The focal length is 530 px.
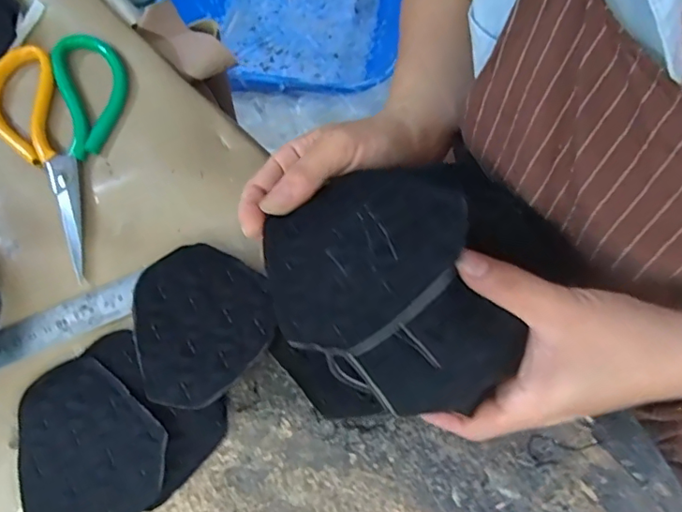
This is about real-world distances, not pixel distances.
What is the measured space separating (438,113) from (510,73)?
67mm

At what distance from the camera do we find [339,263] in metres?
0.247

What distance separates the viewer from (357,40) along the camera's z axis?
1.216m

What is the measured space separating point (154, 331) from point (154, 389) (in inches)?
1.49

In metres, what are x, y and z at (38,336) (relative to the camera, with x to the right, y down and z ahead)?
(-0.198, 0.052, 0.344)

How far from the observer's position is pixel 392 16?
1165mm

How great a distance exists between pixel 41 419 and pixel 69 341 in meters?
0.049

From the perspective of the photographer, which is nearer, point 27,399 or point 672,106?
point 672,106

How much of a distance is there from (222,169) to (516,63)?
0.214 metres

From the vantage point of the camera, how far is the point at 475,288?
0.830 ft

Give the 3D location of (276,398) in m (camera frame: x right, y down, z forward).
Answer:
(-0.039, 0.087, 0.323)

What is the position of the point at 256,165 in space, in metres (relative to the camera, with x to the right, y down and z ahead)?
(-0.062, -0.066, 0.386)

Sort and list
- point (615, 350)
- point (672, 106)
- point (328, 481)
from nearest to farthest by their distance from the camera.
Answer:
point (672, 106), point (615, 350), point (328, 481)

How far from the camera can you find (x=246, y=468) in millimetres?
310

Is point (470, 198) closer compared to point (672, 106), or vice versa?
point (672, 106)

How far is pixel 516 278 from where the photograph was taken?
248mm

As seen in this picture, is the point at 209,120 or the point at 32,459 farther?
the point at 209,120

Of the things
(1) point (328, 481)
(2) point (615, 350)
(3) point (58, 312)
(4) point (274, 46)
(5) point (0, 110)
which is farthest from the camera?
(4) point (274, 46)

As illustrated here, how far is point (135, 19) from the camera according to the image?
43.7cm

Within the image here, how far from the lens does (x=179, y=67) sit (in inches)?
16.88

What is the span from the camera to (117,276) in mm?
359

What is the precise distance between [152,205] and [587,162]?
28.0 centimetres

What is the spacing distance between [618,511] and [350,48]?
3.642 ft
